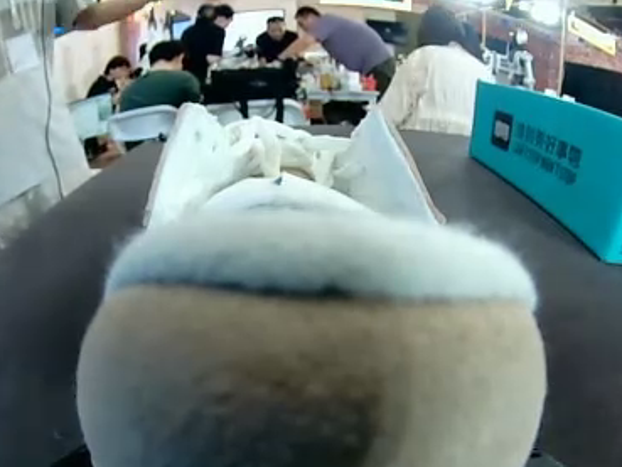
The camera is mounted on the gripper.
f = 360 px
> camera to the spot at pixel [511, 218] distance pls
0.34 m
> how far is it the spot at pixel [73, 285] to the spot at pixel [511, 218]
0.41 m
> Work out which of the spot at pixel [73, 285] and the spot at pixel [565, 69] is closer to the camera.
the spot at pixel [73, 285]
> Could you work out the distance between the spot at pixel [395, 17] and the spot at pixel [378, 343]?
6.27 m
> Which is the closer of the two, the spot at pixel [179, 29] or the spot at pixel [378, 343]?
the spot at pixel [378, 343]
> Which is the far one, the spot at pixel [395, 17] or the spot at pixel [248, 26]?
the spot at pixel [395, 17]
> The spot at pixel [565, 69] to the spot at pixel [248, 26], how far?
4.69 m
